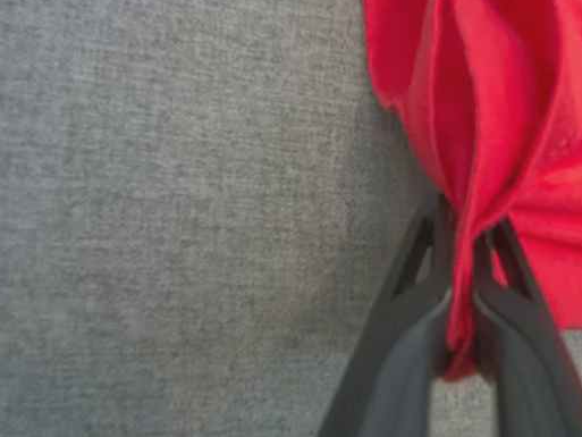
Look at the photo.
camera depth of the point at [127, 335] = 11.8 centimeters.
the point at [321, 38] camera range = 12.8 centimeters.
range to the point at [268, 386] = 12.2 centimeters.
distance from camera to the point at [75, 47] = 11.9 centimeters.
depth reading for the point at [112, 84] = 12.0 centimeters.
